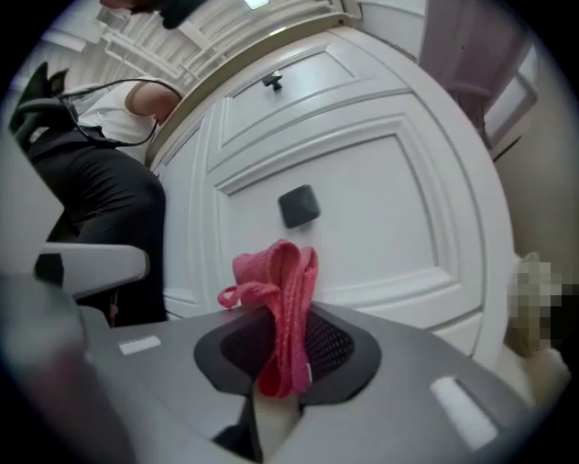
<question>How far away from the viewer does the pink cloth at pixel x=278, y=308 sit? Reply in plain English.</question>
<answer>About 0.088m.</answer>
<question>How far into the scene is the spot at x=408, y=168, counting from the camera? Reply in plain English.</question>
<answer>That's 0.087m.</answer>
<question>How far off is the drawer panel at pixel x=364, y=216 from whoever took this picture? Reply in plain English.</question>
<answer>Looks like 0.101m.</answer>
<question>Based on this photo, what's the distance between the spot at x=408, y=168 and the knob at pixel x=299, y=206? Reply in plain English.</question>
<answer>Around 0.098m.</answer>
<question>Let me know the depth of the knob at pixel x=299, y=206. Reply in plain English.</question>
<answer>The camera is 0.106m from the knob at pixel x=299, y=206.</answer>
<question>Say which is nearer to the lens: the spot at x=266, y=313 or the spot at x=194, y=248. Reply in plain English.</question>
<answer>The spot at x=266, y=313 is in front.</answer>
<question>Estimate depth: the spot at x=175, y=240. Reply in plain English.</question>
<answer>It's about 0.219m away.</answer>
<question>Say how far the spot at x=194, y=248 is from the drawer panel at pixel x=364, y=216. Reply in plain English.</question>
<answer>Looks like 0.216m.</answer>
